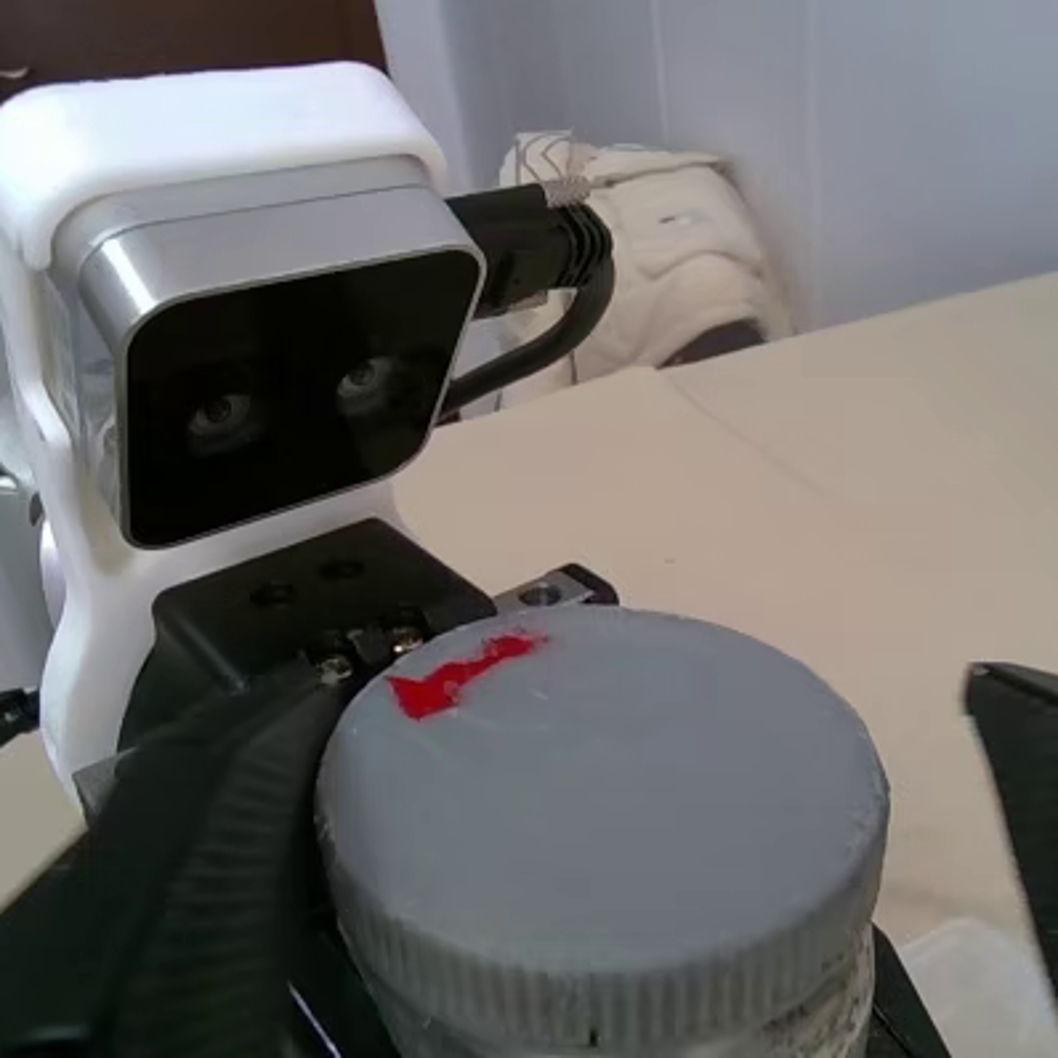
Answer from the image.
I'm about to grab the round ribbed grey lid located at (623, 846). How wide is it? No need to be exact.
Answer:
Probably around 5 centimetres.
